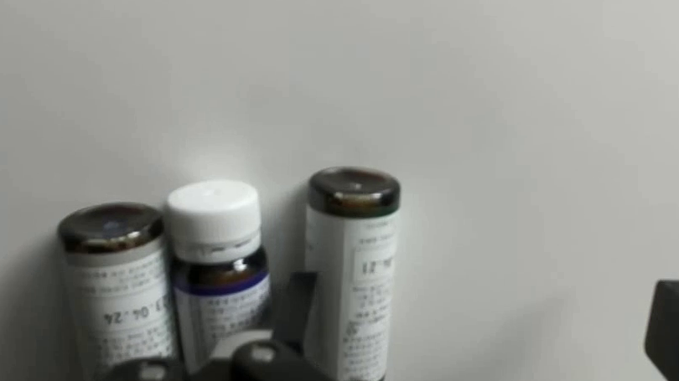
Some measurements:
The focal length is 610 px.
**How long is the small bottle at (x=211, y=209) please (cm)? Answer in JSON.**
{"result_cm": 3.9}

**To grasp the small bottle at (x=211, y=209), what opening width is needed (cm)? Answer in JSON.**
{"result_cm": 2.3}

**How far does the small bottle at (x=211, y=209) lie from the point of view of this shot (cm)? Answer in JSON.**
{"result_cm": 14.3}

